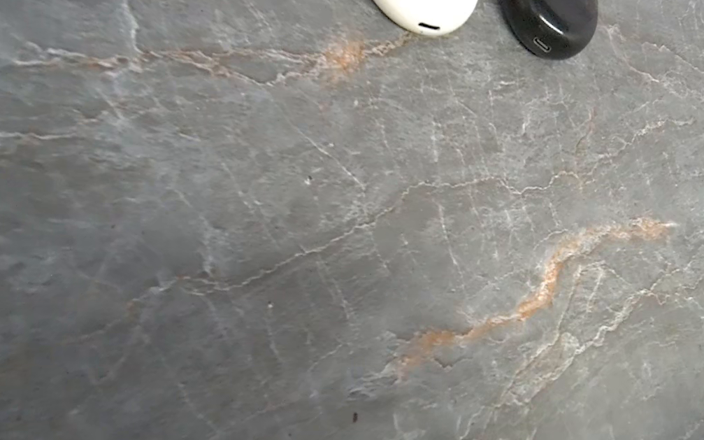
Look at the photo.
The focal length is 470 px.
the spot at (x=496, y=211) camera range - 18.6 cm.
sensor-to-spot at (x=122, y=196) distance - 14.6 cm.
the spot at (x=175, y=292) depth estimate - 14.3 cm.
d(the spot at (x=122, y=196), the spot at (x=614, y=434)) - 19.6 cm.
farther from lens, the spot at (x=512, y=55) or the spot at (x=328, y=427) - The spot at (x=512, y=55).
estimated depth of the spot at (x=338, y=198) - 16.5 cm.
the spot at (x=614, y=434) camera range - 17.6 cm.
